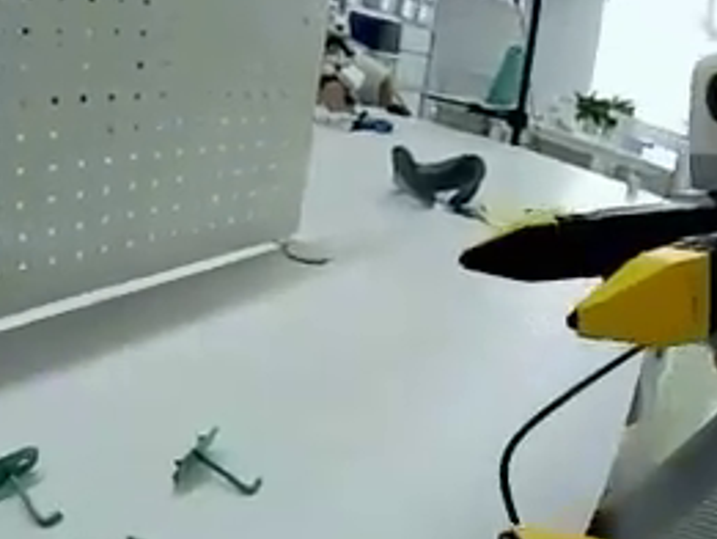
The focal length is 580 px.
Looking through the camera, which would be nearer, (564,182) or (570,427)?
(570,427)

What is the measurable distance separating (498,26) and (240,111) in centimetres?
504.2

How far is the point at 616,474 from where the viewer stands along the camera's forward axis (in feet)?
1.257

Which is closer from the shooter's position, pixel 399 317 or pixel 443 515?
pixel 443 515

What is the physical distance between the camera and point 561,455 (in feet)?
1.326

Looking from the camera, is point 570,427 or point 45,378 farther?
point 570,427

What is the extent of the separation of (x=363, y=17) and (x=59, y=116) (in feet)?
13.466

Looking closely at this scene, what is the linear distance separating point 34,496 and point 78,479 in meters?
0.028

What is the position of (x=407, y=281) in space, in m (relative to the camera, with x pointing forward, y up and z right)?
(0.652, -0.014, 0.056)

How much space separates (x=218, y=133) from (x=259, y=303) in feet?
0.536

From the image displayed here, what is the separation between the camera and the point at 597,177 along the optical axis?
1.764 m

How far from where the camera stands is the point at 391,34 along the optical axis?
4432mm

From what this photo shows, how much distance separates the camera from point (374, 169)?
1171mm

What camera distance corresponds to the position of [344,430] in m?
0.383

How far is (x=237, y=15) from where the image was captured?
48.4 cm

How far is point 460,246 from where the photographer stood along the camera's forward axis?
81.0cm

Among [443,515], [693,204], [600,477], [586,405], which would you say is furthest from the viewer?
[586,405]

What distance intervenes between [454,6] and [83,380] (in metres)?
5.454

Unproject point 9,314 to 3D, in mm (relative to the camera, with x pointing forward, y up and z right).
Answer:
(392, -36, -268)

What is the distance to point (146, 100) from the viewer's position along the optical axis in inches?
17.16

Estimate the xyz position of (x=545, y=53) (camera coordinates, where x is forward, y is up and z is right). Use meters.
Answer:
(5.212, 2.044, 1.906)

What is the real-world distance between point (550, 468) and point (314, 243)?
1.355 ft

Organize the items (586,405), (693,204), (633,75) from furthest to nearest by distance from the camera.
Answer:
(633,75), (586,405), (693,204)
